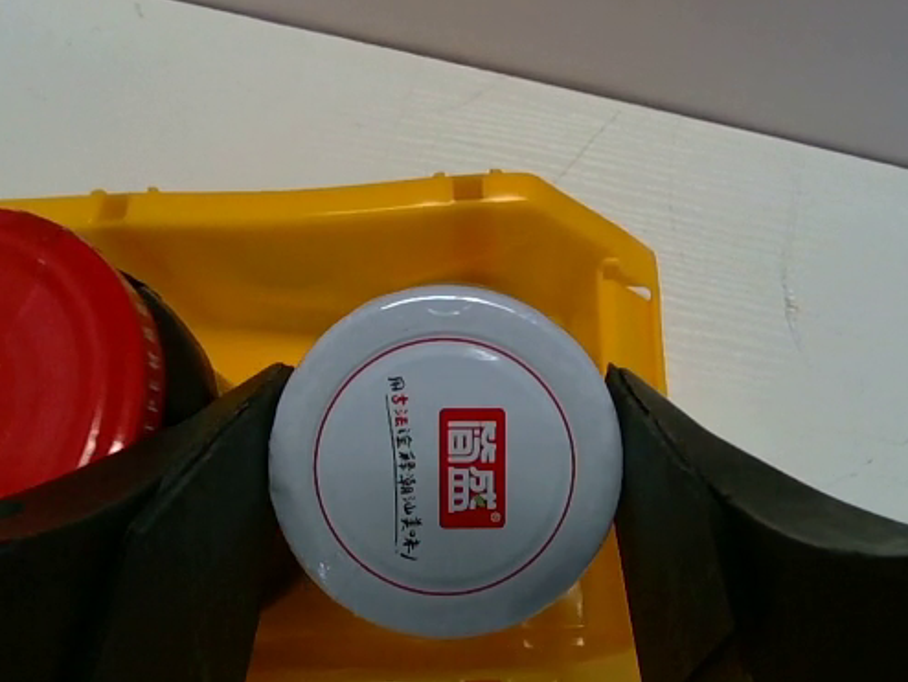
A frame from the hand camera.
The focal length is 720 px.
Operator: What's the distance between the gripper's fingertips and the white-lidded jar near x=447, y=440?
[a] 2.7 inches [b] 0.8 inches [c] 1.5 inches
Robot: c
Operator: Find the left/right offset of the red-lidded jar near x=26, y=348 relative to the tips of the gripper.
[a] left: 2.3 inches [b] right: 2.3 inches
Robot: a
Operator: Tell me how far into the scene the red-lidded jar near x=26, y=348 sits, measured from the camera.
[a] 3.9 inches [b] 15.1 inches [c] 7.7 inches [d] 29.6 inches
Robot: a
